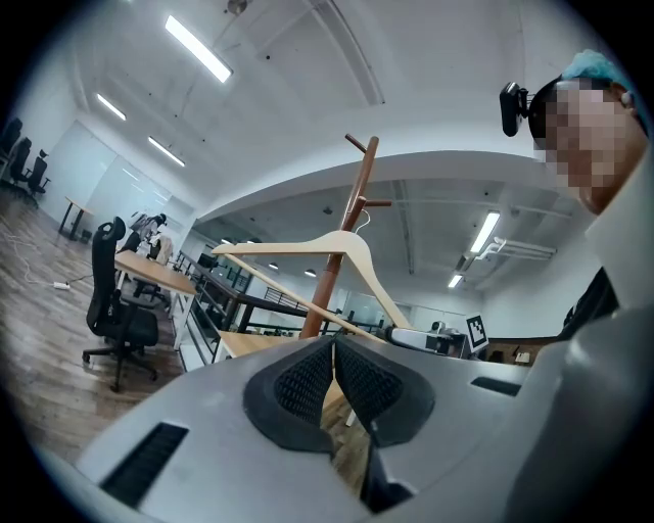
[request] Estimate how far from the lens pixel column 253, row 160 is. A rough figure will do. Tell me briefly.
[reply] Close to 2.9 meters.
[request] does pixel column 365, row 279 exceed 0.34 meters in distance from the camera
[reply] no
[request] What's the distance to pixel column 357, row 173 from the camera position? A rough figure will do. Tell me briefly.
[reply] 1.1 meters from the camera.
